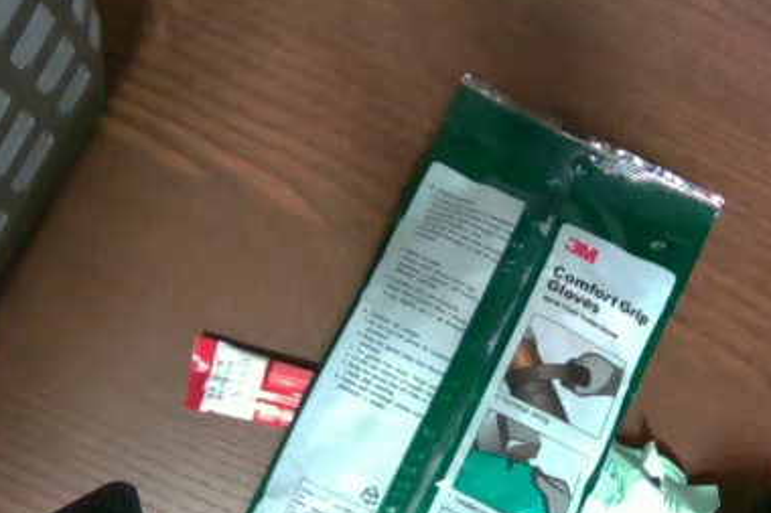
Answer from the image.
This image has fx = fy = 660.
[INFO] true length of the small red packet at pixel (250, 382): 2 in
